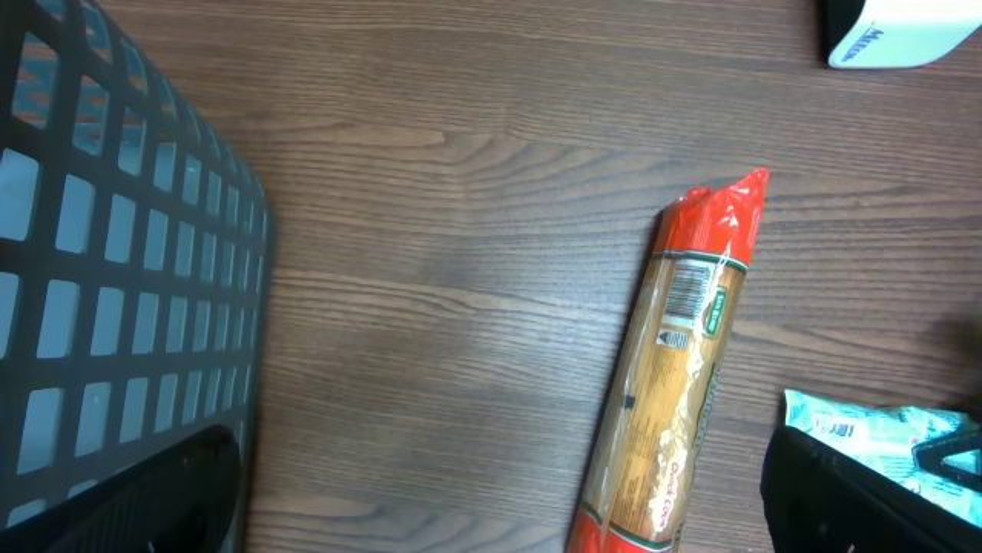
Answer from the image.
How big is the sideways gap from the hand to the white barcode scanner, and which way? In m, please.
0.283 right
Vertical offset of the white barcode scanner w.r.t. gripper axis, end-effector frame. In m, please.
0.074 up
